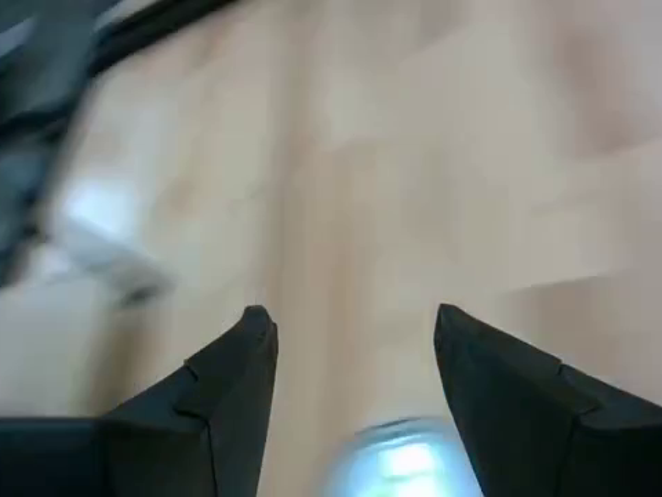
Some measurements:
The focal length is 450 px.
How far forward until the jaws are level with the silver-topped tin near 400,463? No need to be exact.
0.08 metres.
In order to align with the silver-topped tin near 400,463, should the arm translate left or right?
Right.
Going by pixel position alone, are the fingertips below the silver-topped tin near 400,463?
No.
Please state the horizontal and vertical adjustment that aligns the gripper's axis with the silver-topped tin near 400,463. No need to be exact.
0.03 metres to the right and 0.12 metres down.
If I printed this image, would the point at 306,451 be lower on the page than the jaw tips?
Yes.
